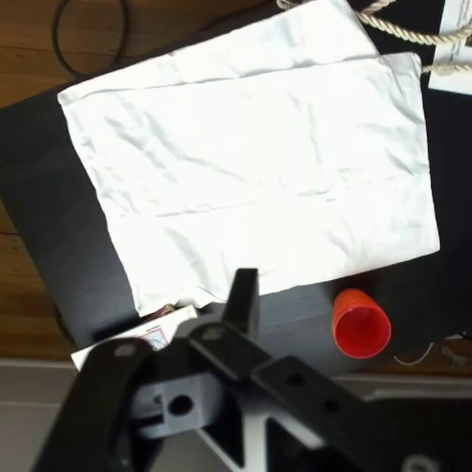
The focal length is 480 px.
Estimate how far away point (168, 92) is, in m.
0.65
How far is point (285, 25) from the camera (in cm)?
63.2
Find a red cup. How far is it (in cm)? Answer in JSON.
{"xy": [360, 328], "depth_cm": 69.7}
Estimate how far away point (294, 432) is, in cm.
8.3
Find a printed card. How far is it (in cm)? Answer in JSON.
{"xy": [470, 86], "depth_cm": 66.0}
